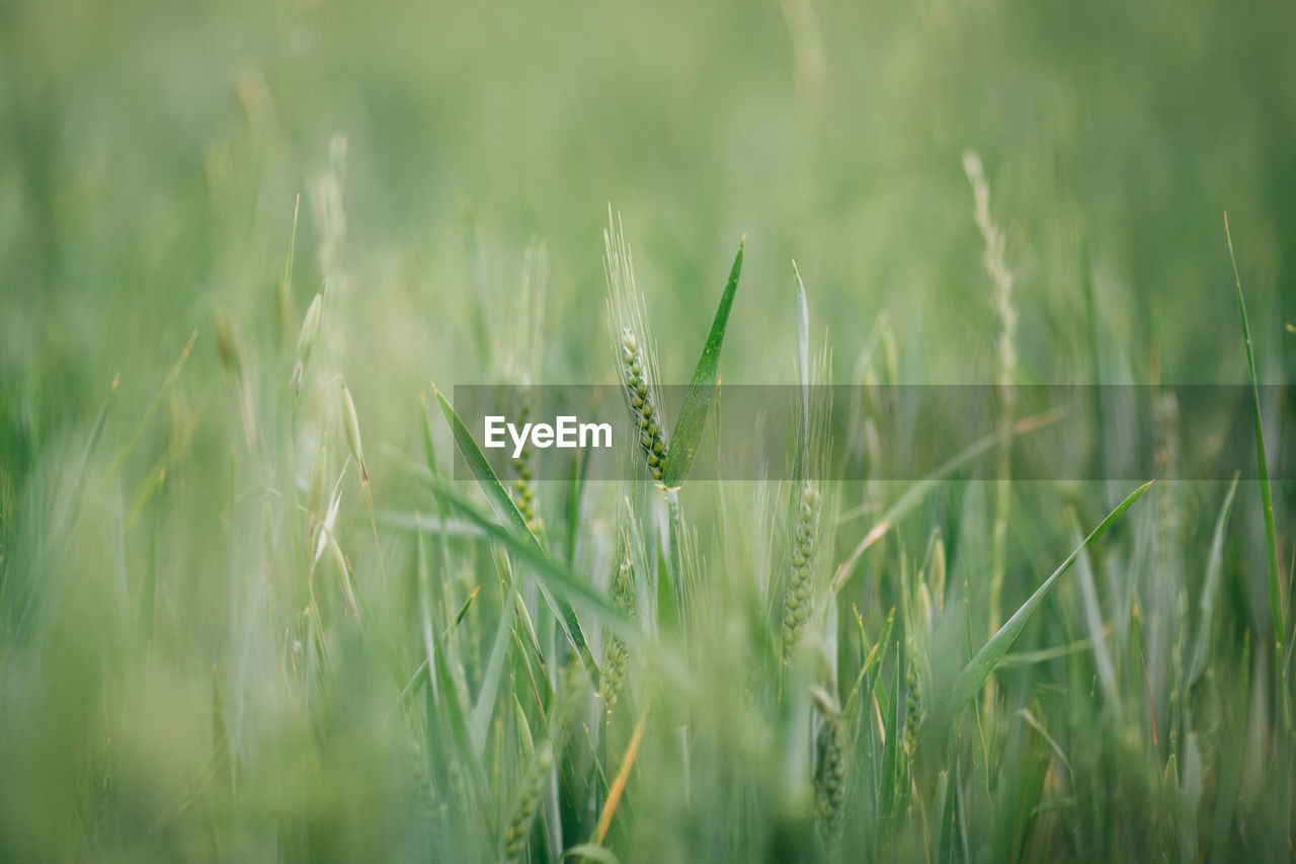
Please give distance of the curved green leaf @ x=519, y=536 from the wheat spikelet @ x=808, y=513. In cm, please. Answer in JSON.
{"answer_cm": 9.9}

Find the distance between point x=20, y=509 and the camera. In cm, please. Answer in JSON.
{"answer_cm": 37.6}

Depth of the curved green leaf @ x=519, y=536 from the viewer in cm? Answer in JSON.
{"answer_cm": 29.9}

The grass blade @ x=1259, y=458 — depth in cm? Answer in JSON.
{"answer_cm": 32.6}

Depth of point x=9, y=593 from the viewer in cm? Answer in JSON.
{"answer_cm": 34.1}

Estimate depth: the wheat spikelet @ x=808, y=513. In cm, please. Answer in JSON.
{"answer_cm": 29.4}

